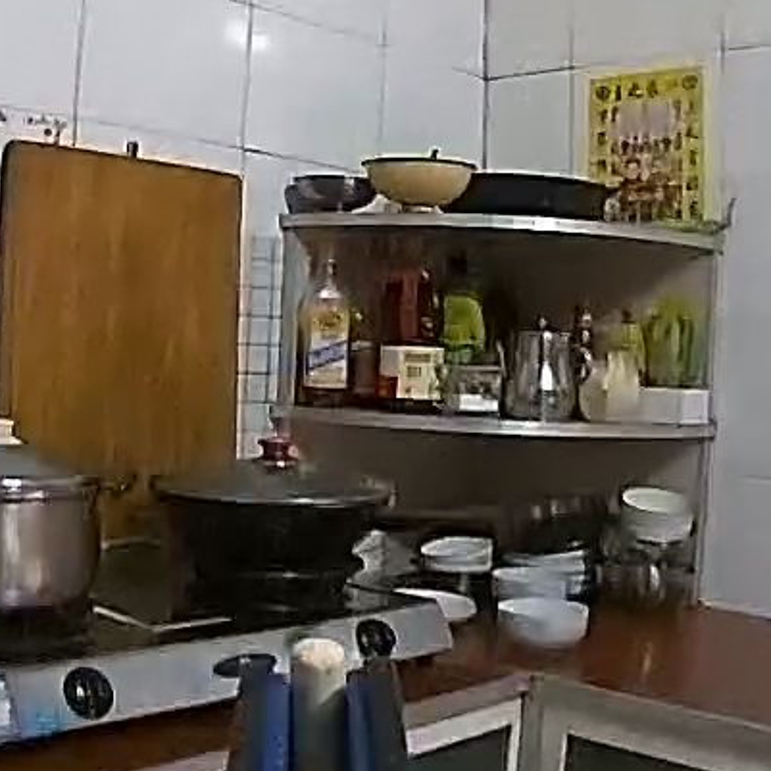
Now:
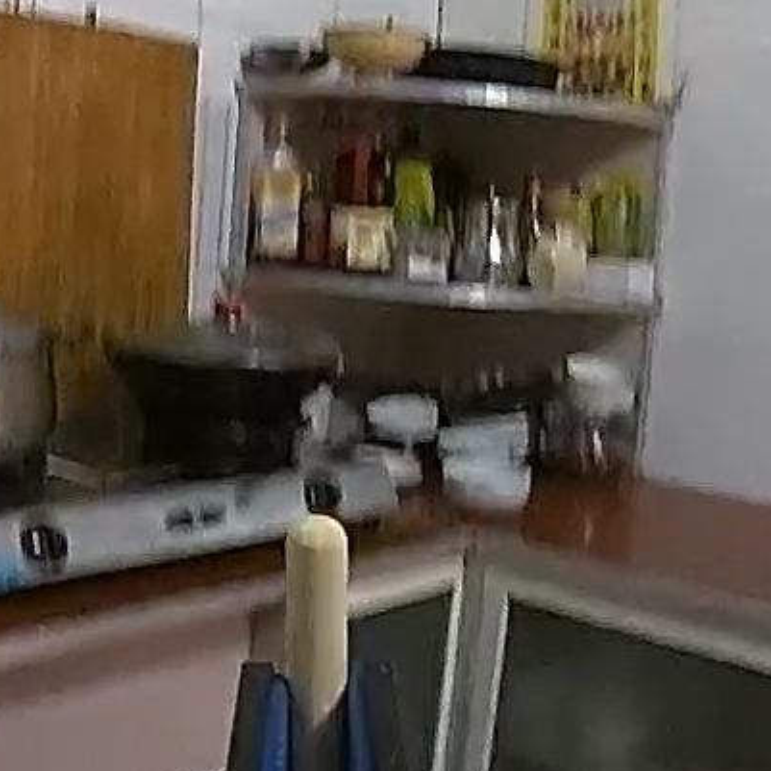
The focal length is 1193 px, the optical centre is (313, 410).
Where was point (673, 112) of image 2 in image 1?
[723, 232]
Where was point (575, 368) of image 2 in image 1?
[631, 498]
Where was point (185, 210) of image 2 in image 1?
[231, 348]
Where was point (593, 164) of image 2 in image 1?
[644, 289]
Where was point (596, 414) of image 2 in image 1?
[653, 543]
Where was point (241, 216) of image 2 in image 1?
[288, 353]
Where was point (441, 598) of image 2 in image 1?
[497, 738]
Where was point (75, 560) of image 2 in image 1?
[121, 709]
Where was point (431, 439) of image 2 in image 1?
[485, 575]
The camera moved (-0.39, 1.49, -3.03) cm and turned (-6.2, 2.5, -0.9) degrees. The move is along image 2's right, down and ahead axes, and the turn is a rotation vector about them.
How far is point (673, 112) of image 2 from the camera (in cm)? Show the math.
Match in image 1: (723, 232)
Lens distortion: too large to triangulate
Depth ≈ 199.7 cm
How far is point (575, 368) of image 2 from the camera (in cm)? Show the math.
Match in image 1: (631, 498)
Lens distortion: too large to triangulate
Depth ≈ 202.3 cm
